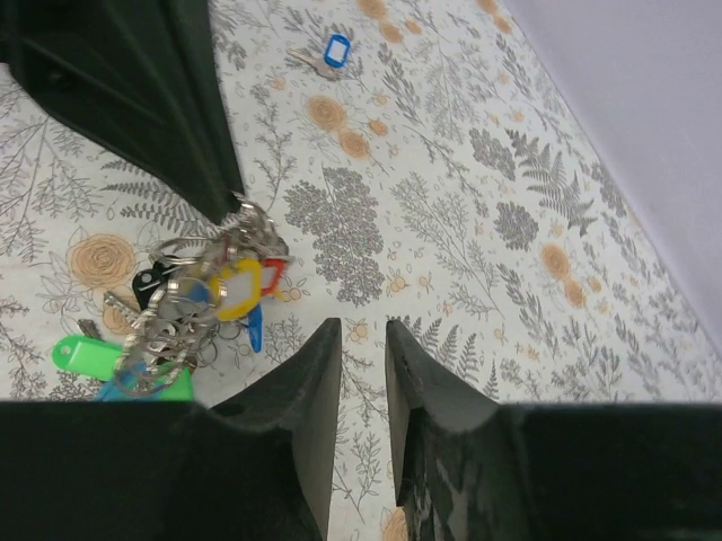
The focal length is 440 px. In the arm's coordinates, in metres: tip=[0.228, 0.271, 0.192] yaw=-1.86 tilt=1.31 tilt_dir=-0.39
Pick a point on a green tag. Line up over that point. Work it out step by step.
Green tag: pixel (84, 355)
Where the gripper would land: (264, 402)
Gap right in the image ≈ -0.115 m
Gap up in the image ≈ 0.020 m
Image right, in the arm's axes = (cos(yaw), sin(yaw)) = (cos(-1.86), sin(-1.86)) = (-0.285, -0.958)
Image up, in the arm's axes = (-sin(yaw), cos(yaw)) = (0.958, -0.285)
Move = gap right × image right + gap up × image up = -0.115 × (-0.285, -0.958) + 0.020 × (0.958, -0.285) = (0.052, 0.104) m
Goal = tip + move = (0.228, 0.271) + (0.052, 0.104) = (0.280, 0.375) m
Distance to move = √(0.052² + 0.104²) = 0.116 m
Lined up before the move (within 0.02 m)? 0.116 ≥ 0.02, so no
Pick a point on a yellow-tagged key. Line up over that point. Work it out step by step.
Yellow-tagged key: pixel (239, 276)
Where the gripper would land: (264, 402)
Gap right in the image ≈ -0.040 m
Gap up in the image ≈ 0.027 m
Image right, in the arm's axes = (cos(yaw), sin(yaw)) = (cos(-1.86), sin(-1.86)) = (-0.285, -0.958)
Image up, in the arm's axes = (-sin(yaw), cos(yaw)) = (0.958, -0.285)
Move = gap right × image right + gap up × image up = -0.040 × (-0.285, -0.958) + 0.027 × (0.958, -0.285) = (0.037, 0.031) m
Goal = tip + move = (0.228, 0.271) + (0.037, 0.031) = (0.265, 0.302) m
Distance to move = √(0.037² + 0.031²) = 0.048 m
Lined up before the move (within 0.02 m)? 0.048 ≥ 0.02, so no
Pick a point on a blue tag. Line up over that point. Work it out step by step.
Blue tag: pixel (340, 45)
Where the gripper would land: (264, 402)
Gap right in the image ≈ 0.041 m
Gap up in the image ≈ 0.362 m
Image right, in the arm's axes = (cos(yaw), sin(yaw)) = (cos(-1.86), sin(-1.86)) = (-0.285, -0.958)
Image up, in the arm's axes = (-sin(yaw), cos(yaw)) = (0.958, -0.285)
Move = gap right × image right + gap up × image up = 0.041 × (-0.285, -0.958) + 0.362 × (0.958, -0.285) = (0.335, -0.142) m
Goal = tip + move = (0.228, 0.271) + (0.335, -0.142) = (0.563, 0.129) m
Distance to move = √(0.335² + (-0.142)²) = 0.364 m
Lined up before the move (within 0.02 m)? 0.364 ≥ 0.02, so no
